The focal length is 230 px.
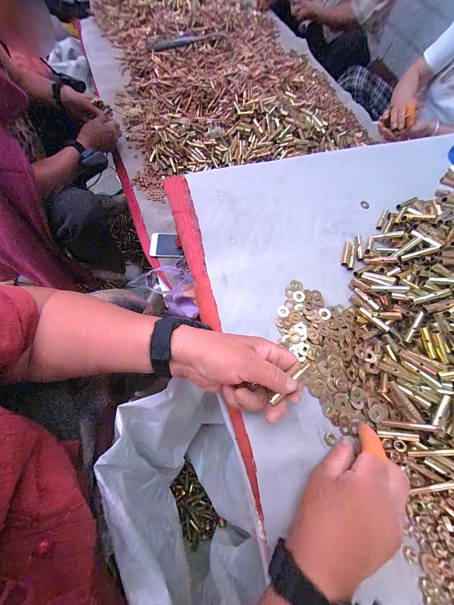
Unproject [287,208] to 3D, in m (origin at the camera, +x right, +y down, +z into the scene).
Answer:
(0.104, -0.161, 0.400)

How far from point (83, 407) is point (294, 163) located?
0.537 metres

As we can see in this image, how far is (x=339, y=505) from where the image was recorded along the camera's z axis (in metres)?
0.207

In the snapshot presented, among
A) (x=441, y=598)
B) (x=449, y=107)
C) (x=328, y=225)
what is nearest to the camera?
(x=441, y=598)

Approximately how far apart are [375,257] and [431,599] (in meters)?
0.392

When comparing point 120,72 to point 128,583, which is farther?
point 120,72

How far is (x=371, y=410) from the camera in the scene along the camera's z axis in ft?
0.933

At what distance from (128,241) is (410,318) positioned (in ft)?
3.315

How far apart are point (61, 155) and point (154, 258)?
337 mm

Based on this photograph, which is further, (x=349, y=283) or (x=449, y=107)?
(x=449, y=107)

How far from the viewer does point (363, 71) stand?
1.021m

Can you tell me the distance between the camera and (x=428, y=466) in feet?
0.859

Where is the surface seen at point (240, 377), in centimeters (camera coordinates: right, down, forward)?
(1.3, 7.1, 22.2)

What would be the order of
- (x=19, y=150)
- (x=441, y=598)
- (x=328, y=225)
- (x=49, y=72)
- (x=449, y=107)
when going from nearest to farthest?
(x=441, y=598) → (x=328, y=225) → (x=19, y=150) → (x=49, y=72) → (x=449, y=107)

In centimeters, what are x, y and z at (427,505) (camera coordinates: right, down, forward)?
(21.8, 22.1, 25.3)

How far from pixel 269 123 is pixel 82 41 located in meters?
0.895

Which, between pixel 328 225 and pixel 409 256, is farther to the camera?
pixel 328 225

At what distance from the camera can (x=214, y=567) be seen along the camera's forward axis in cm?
38.0

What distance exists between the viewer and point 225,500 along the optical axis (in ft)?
1.437

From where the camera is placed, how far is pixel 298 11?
1.348 metres

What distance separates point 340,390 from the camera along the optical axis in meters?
0.292

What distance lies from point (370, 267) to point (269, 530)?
0.363 m

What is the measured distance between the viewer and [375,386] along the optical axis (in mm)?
294
